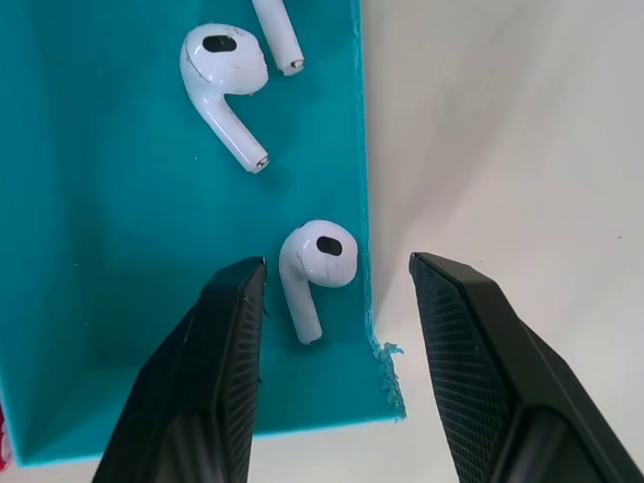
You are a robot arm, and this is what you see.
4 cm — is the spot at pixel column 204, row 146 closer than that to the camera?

Nope

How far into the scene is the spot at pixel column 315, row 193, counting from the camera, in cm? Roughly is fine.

It's roughly 12 cm from the lens.

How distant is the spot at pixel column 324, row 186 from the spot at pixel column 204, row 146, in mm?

Roughly 33 mm in a straight line.

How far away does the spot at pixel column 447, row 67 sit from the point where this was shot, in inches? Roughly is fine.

It's 5 in away.

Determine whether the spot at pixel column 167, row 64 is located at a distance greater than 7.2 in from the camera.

Nope

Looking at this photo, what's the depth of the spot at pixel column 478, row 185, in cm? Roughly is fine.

Maybe 12 cm.

